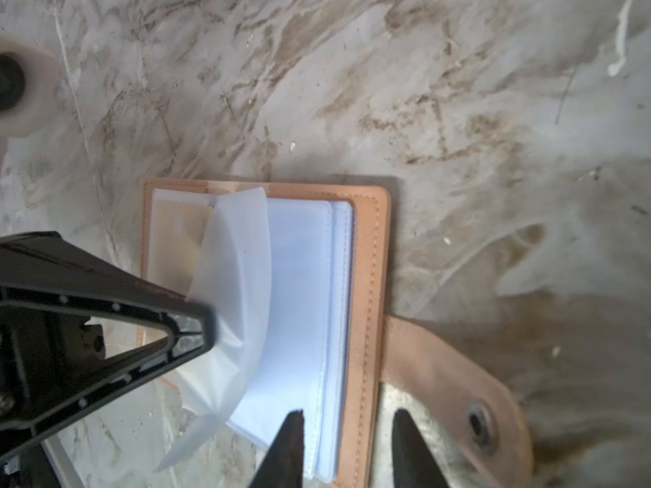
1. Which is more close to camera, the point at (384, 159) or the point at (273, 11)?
The point at (384, 159)
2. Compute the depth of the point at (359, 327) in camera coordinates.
12.0 centimetres
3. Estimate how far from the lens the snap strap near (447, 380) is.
10.3 centimetres
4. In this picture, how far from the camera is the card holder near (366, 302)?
11.8 centimetres
